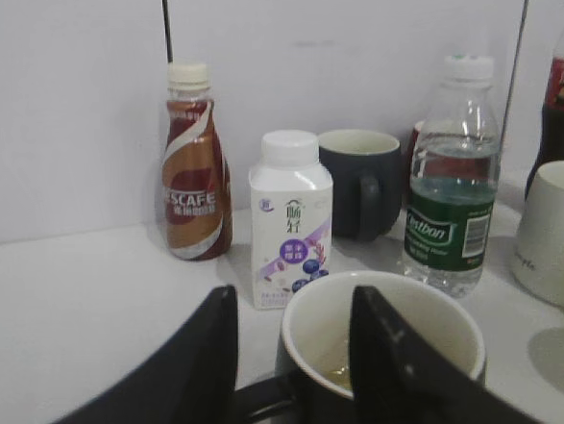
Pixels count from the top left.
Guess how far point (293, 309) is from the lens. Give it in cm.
20.2
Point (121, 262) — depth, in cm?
39.3
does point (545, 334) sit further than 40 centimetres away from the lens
no
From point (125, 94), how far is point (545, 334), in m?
0.369
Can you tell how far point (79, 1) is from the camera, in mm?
368
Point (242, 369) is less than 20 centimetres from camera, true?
no
